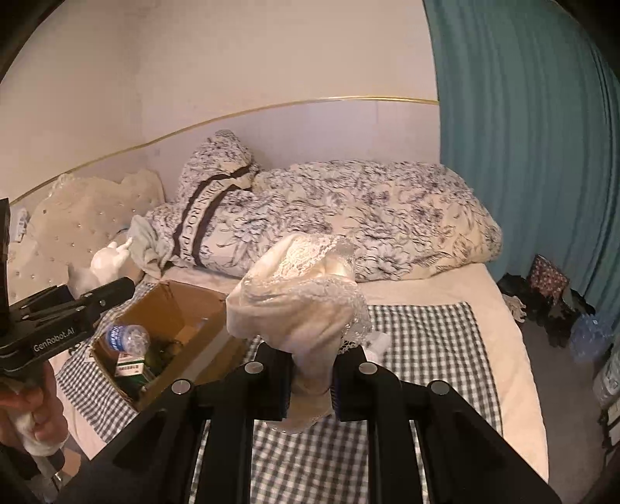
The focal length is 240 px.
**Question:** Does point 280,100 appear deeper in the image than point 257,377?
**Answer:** Yes.

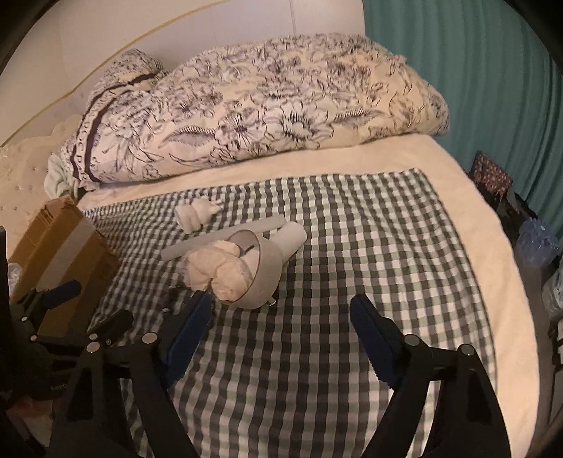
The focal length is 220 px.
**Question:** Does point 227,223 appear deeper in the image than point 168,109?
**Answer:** No.

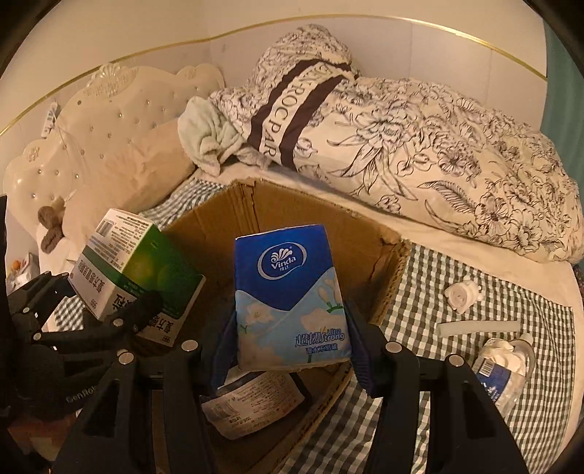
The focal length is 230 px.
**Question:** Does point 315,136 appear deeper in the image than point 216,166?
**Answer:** No.

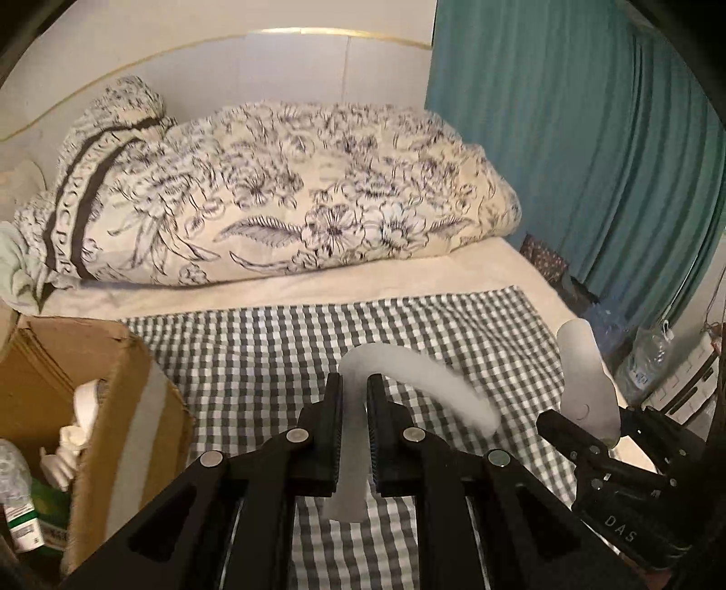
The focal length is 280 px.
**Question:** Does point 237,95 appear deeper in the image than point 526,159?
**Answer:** No.

